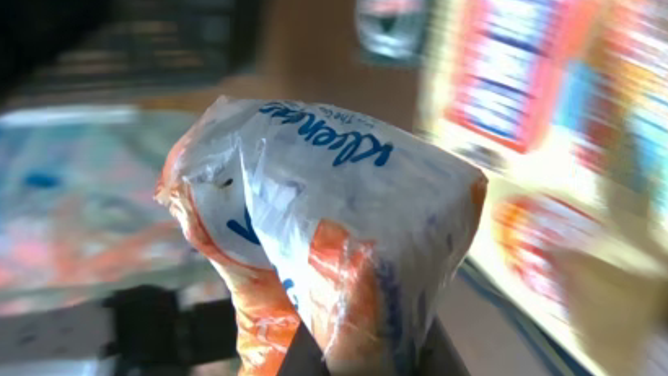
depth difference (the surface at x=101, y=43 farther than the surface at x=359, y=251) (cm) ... 43.1
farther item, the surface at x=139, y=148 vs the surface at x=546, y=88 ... surface at x=139, y=148
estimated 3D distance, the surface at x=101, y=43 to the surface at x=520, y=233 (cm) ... 46.0
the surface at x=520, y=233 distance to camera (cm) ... 17.1
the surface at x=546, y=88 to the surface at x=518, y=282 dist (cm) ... 6.6
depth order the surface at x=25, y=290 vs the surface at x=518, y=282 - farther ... surface at x=25, y=290
